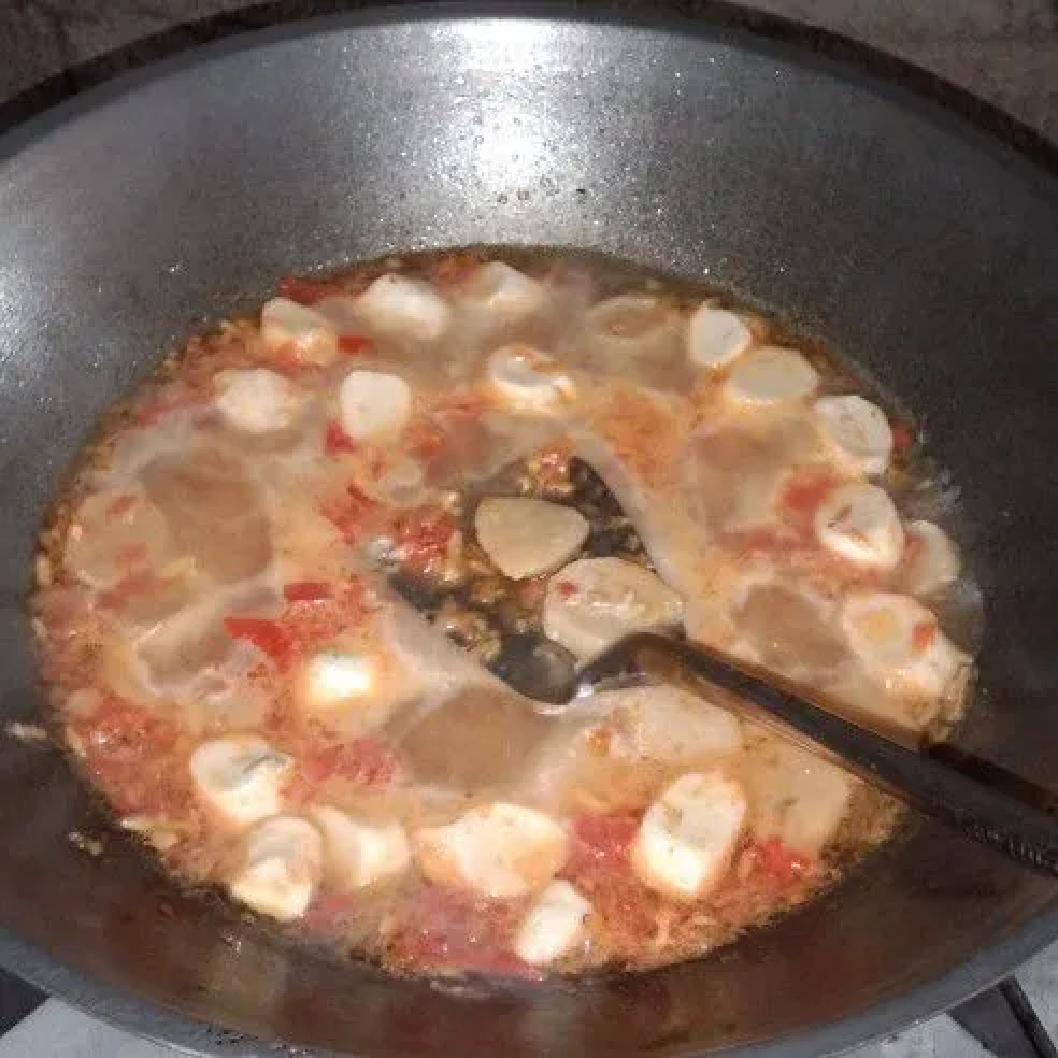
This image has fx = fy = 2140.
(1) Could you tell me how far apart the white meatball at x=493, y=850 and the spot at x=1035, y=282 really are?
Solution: 22.3 cm
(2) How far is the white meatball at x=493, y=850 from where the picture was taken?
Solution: 54.8 cm
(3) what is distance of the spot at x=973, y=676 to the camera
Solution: 59.0 cm
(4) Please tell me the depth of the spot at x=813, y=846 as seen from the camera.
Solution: 55.6 cm
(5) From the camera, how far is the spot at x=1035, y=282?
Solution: 60.5 cm
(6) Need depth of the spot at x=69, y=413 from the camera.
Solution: 62.9 cm
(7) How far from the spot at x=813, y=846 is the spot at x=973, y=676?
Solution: 7.2 cm
